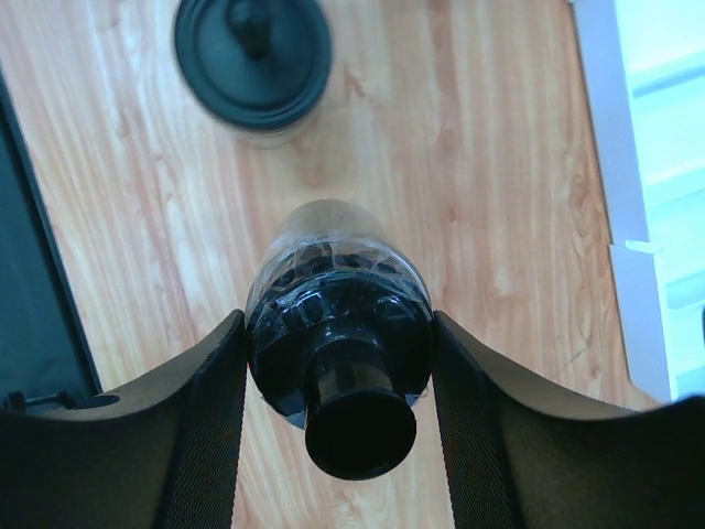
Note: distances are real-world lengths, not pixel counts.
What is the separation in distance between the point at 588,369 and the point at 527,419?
0.34m

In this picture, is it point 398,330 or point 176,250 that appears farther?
point 176,250

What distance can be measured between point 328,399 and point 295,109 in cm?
12.0

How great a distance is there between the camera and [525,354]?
33.3cm

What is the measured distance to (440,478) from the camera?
34.5 cm

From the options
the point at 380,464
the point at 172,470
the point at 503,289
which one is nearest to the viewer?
the point at 172,470

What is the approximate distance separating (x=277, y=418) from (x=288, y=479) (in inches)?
2.11

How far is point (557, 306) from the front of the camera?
329mm

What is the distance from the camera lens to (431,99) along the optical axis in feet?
0.93

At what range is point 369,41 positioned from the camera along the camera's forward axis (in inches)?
10.64

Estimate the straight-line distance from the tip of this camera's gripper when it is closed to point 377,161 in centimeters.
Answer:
16.5

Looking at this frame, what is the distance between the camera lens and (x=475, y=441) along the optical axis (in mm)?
87

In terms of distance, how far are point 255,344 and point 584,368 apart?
31.7 centimetres

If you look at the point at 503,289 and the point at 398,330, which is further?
the point at 503,289

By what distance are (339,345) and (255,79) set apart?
11.2 cm

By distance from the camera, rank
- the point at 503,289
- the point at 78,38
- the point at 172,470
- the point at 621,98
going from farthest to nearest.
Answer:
1. the point at 503,289
2. the point at 621,98
3. the point at 78,38
4. the point at 172,470

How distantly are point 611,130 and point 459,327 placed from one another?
24.2cm

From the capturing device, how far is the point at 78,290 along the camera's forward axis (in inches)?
10.84

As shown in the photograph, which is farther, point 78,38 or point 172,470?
point 78,38

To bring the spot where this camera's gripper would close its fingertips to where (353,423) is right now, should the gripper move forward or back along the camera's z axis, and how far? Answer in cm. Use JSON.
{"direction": "back", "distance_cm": 5.3}

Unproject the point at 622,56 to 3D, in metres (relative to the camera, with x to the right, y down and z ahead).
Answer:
(0.167, -0.125, 0.256)

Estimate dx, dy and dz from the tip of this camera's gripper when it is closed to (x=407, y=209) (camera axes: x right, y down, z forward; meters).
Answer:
(0.042, -0.057, 0.147)

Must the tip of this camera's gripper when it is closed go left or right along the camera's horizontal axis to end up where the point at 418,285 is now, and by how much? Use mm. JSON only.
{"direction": "right", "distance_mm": 23}

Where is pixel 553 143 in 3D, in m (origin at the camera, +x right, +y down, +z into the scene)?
(0.147, -0.084, 0.301)

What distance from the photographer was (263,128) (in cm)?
17.2

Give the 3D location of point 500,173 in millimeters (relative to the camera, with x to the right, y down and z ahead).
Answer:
(108, -63, 300)

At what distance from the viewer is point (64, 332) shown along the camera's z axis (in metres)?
0.28
